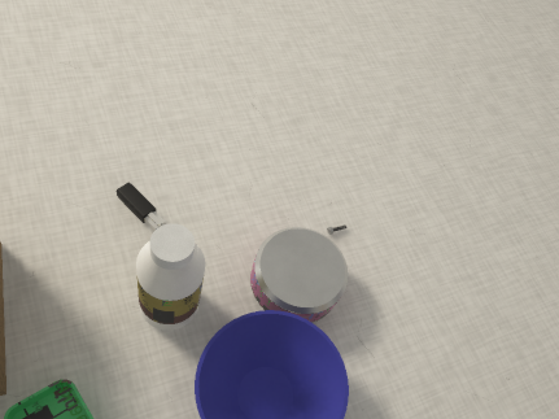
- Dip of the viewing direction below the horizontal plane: 57 deg
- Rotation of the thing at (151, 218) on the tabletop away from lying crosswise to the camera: 45 deg
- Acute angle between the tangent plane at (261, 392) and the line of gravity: 90 deg
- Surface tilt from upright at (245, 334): 40 deg
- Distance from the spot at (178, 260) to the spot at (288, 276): 12.5 centimetres
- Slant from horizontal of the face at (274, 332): 49 deg
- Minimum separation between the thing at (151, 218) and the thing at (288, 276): 8.8 centimetres
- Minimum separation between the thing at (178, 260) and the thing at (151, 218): 4.4 centimetres
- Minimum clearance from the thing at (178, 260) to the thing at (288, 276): 4.7 centimetres
